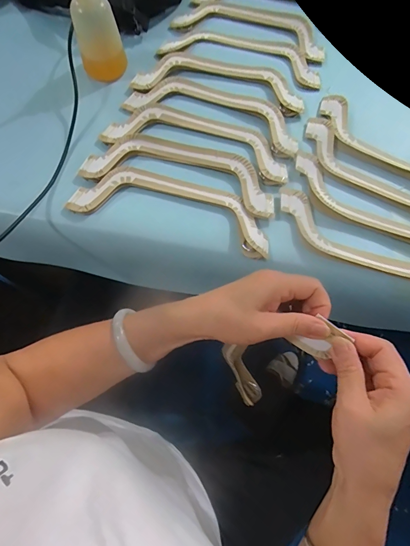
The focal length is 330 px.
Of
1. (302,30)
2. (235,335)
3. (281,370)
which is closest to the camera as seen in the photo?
(235,335)

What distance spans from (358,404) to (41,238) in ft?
1.44

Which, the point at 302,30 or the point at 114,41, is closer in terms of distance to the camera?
the point at 114,41

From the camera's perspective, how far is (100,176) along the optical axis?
0.45 m

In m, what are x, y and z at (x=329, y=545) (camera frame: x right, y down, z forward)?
(0.099, 0.217, 0.265)

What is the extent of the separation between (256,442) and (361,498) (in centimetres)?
50.2

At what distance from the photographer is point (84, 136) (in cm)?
49.1

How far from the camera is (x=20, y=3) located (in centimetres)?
58.9

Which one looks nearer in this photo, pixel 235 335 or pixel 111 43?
pixel 235 335

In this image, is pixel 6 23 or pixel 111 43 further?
pixel 6 23

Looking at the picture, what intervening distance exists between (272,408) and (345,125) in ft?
1.87

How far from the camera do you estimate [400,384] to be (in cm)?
25.7

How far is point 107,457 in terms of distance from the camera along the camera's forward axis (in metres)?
0.25

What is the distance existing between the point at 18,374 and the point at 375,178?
0.49 meters

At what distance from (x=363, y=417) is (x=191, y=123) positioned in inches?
16.95

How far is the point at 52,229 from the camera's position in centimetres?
45.9

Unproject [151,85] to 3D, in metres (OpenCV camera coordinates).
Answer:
(-0.082, -0.286, 0.509)

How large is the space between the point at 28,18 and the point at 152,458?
72.5 cm

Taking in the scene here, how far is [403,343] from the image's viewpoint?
1074 mm

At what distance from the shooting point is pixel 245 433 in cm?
72.8

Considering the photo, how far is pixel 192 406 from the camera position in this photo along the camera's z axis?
77.1cm

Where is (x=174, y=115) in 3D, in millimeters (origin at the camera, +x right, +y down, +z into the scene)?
(-45, -233, 494)

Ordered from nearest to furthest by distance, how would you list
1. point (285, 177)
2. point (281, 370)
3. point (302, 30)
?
point (285, 177) → point (302, 30) → point (281, 370)
